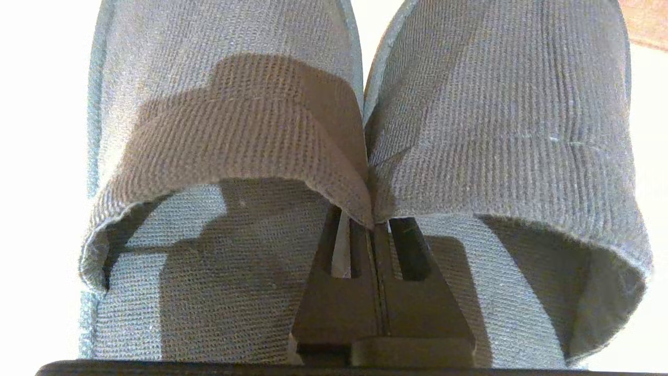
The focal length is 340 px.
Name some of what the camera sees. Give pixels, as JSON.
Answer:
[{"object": "slippers", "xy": [370, 130]}]

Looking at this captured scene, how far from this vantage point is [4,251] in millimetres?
153

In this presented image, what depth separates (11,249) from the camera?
154mm
